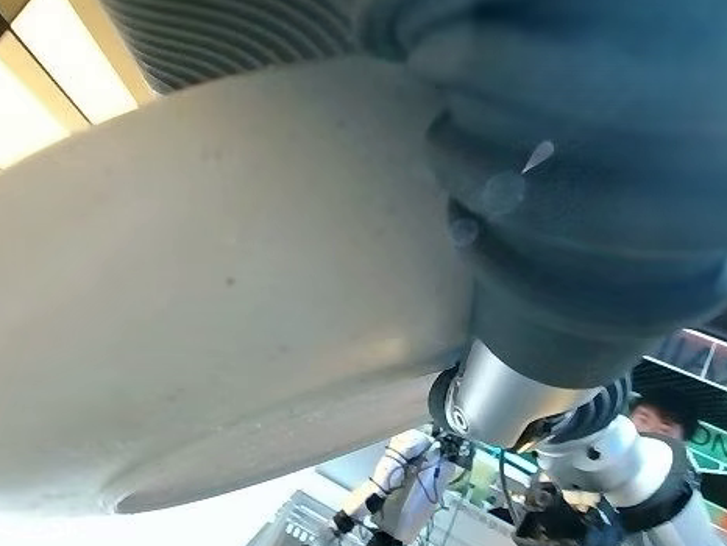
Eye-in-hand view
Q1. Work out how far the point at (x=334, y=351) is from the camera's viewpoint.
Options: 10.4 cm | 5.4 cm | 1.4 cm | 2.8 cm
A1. 10.4 cm

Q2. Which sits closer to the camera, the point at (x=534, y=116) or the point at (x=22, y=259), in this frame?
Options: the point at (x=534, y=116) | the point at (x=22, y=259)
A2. the point at (x=534, y=116)

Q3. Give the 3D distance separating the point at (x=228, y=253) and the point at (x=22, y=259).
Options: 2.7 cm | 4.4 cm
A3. 4.4 cm

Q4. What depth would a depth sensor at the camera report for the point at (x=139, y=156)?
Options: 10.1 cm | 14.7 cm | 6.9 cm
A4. 10.1 cm

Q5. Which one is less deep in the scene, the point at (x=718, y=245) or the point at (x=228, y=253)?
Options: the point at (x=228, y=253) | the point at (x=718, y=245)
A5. the point at (x=718, y=245)

